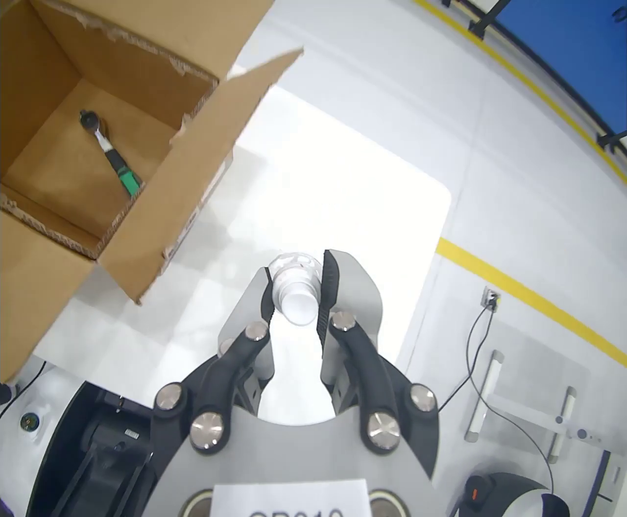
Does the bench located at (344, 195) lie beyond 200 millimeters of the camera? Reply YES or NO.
YES
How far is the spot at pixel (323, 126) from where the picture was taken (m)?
0.45 meters
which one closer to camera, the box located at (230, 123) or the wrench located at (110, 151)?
the box
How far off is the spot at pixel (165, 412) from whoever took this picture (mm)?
64 millimeters
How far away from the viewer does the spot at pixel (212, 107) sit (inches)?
9 inches
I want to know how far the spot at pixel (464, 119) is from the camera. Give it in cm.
145 centimeters
